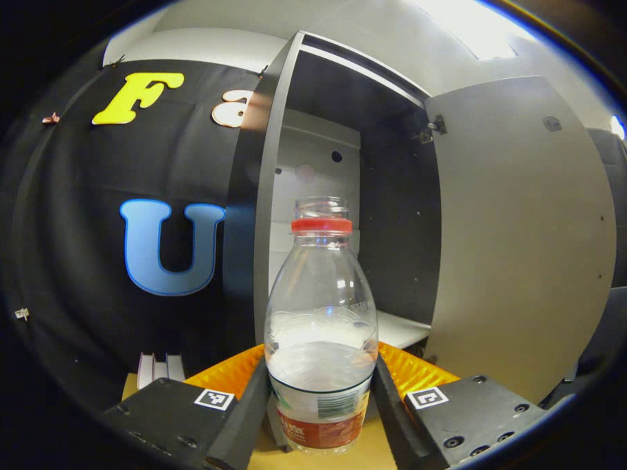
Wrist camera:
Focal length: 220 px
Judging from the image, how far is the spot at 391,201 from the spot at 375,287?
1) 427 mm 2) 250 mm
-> 2) 250 mm
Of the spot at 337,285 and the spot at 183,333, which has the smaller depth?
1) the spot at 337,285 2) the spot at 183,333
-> 1) the spot at 337,285
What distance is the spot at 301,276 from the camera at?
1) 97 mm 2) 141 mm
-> 1) 97 mm
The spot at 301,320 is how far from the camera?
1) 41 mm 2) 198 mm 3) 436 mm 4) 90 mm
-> 4) 90 mm
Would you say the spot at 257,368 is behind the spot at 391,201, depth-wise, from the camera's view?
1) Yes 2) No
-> 2) No
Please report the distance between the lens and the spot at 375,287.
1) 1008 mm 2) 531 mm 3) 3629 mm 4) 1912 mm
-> 2) 531 mm
